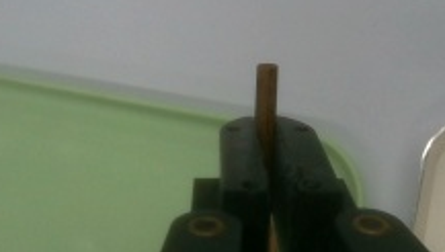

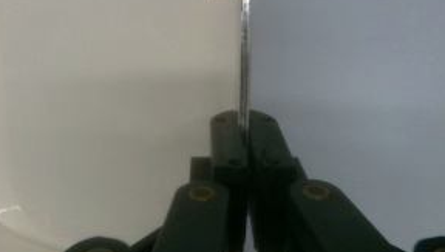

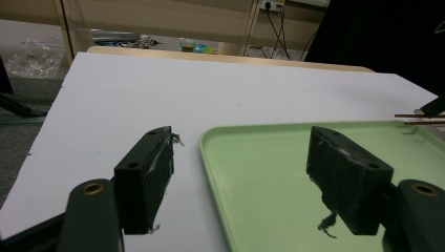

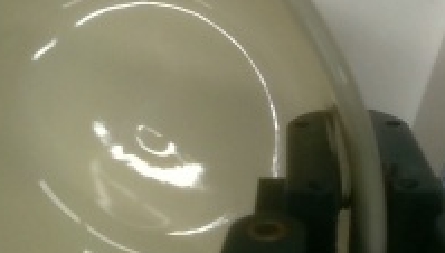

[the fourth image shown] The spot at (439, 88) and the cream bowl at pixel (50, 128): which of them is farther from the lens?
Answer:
The cream bowl at pixel (50, 128).
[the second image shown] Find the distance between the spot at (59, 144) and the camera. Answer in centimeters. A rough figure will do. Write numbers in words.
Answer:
Sixteen centimetres.
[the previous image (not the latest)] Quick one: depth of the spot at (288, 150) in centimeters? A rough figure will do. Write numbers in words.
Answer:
Twenty-eight centimetres.
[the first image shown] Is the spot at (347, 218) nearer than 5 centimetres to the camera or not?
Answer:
No.
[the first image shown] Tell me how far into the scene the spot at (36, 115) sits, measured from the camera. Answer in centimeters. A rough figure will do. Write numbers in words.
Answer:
Twenty-nine centimetres.
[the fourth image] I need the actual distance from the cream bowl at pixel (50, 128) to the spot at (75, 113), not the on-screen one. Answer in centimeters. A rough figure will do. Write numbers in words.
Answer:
One centimetre.
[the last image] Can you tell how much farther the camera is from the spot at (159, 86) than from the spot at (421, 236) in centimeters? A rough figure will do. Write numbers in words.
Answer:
Eight centimetres.
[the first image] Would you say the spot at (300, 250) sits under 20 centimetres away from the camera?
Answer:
Yes.
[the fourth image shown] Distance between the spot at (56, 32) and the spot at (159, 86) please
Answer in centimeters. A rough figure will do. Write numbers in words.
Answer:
Three centimetres.
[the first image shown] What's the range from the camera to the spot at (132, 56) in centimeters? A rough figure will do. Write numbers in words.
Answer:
Twenty-eight centimetres.
